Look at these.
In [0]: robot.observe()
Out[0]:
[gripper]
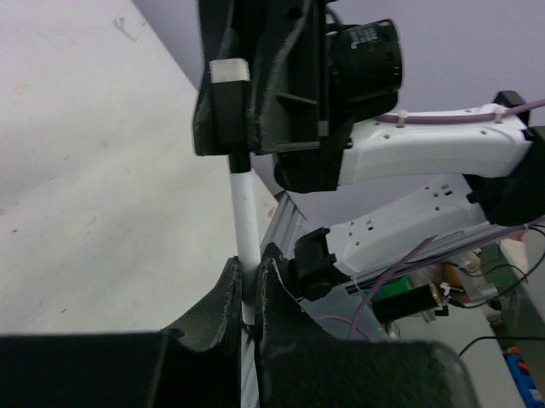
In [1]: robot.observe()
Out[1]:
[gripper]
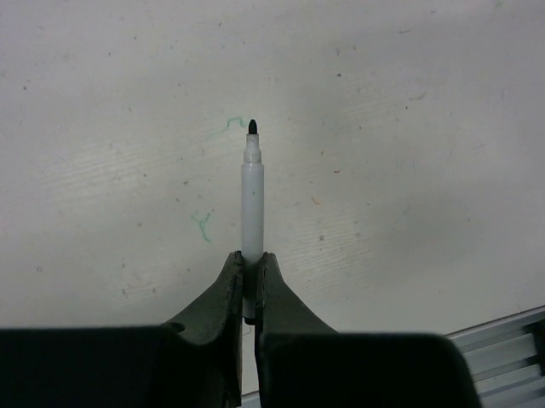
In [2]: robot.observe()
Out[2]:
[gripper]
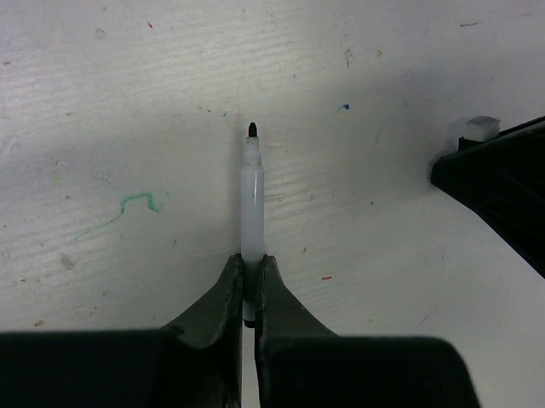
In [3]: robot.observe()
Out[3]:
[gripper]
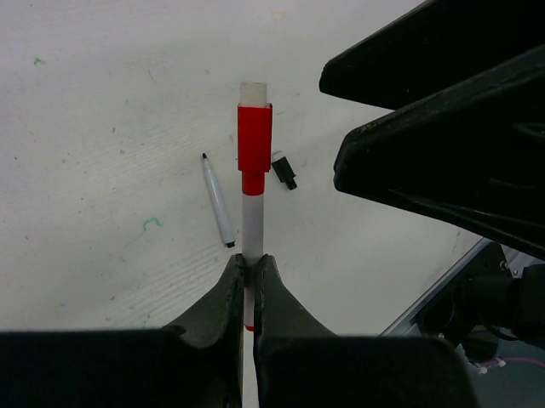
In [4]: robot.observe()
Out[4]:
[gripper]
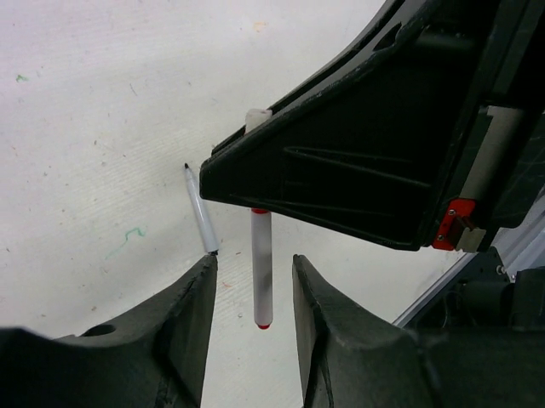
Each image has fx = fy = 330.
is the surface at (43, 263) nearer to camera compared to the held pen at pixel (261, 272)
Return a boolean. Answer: false
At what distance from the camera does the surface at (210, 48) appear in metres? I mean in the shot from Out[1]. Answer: 0.271 meters
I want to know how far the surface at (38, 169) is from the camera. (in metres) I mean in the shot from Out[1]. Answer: 0.260 meters
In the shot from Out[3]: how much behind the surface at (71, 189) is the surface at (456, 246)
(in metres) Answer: 0.209 meters
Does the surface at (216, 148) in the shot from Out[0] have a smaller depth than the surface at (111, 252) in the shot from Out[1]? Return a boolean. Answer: true
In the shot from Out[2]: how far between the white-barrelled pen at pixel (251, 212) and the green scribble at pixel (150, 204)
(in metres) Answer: 0.042 meters
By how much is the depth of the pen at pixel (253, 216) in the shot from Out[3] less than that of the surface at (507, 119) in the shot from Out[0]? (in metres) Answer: 0.192 meters
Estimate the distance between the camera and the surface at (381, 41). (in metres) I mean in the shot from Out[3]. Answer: 0.131 meters
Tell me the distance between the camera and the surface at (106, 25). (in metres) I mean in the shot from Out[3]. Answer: 0.271 meters
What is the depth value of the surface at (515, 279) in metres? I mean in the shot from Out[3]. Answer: 0.382 meters
